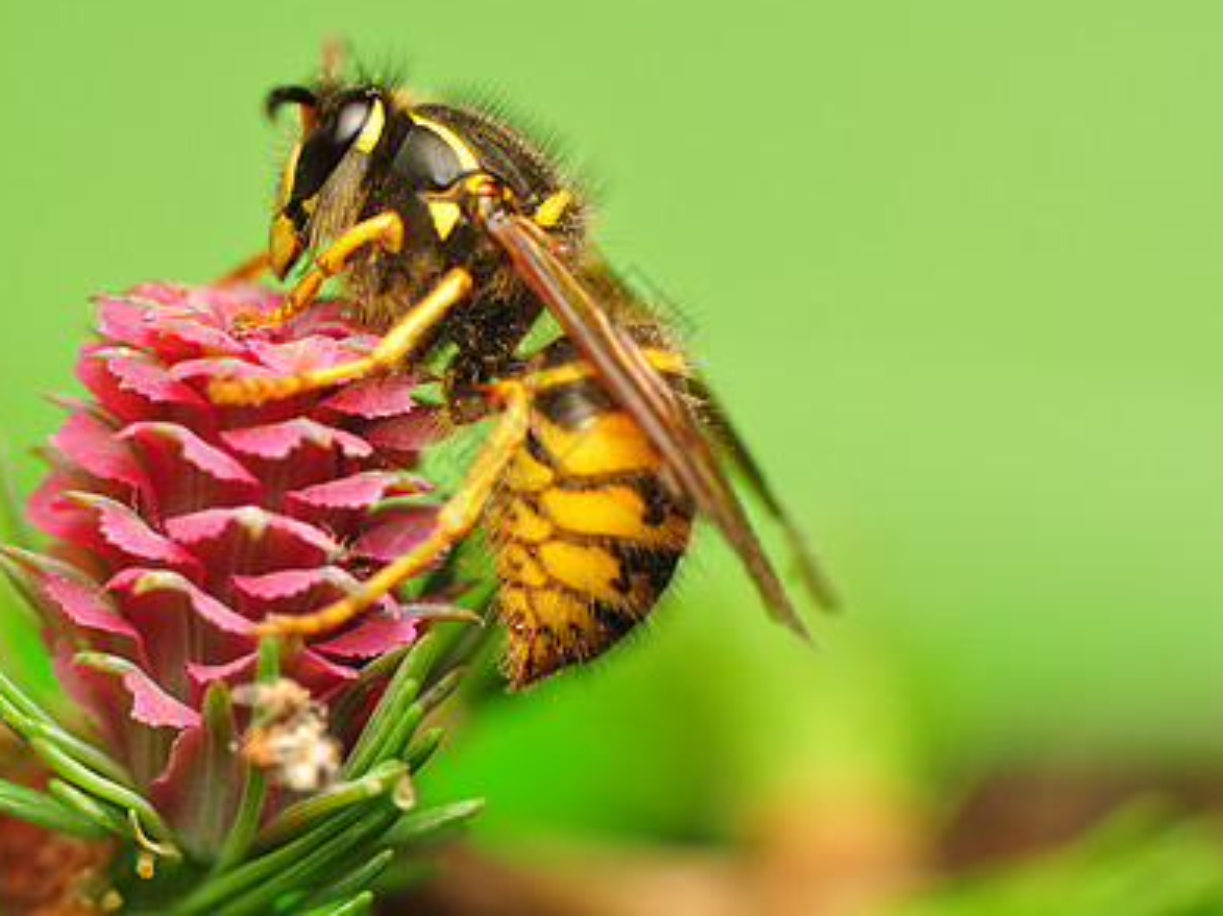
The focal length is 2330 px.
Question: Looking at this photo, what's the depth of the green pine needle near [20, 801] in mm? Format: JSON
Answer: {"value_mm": 41}

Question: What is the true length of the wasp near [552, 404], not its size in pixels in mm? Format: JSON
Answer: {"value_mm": 16}

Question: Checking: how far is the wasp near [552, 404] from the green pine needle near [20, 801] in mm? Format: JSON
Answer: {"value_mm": 16}

